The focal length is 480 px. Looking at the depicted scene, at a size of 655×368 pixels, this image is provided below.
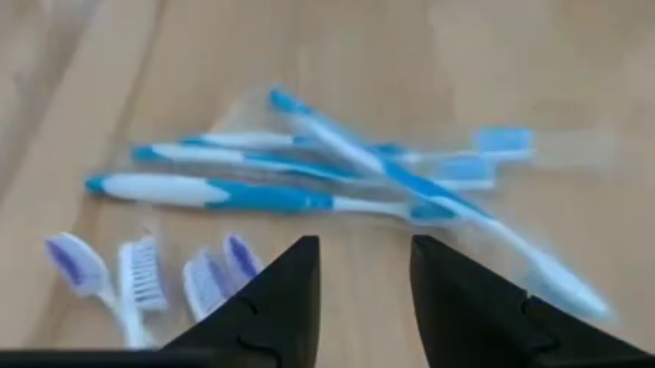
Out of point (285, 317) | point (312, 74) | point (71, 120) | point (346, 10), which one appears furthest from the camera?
point (346, 10)

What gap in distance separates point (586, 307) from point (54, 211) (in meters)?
0.234

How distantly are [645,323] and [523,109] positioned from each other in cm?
13.0

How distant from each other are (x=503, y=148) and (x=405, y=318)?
106 millimetres

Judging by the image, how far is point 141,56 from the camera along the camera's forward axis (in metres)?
0.292

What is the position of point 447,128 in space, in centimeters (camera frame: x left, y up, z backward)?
(-6.7, 3.1, -26.8)

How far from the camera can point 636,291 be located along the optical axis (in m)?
0.213

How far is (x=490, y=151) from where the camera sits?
9.68 inches

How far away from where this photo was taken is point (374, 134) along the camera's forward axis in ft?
0.861

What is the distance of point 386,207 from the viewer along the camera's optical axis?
22.8 cm

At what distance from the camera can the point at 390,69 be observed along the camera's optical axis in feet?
0.974

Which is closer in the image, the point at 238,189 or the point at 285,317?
the point at 285,317

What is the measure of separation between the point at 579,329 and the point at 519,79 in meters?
0.262

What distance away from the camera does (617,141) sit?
0.269 metres

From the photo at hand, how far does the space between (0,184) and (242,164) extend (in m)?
0.119

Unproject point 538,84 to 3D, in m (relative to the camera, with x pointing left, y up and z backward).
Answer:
(-0.132, 0.062, -0.296)

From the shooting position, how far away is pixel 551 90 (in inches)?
11.54

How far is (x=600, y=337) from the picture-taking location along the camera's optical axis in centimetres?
6.3

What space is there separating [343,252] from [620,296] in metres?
0.123

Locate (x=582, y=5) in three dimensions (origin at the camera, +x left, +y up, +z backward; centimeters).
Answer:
(-19.2, 13.5, -35.5)

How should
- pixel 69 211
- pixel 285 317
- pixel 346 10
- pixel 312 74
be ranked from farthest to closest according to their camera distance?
pixel 346 10
pixel 312 74
pixel 69 211
pixel 285 317

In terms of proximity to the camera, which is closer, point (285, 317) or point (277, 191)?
point (285, 317)

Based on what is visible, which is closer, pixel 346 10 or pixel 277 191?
pixel 277 191
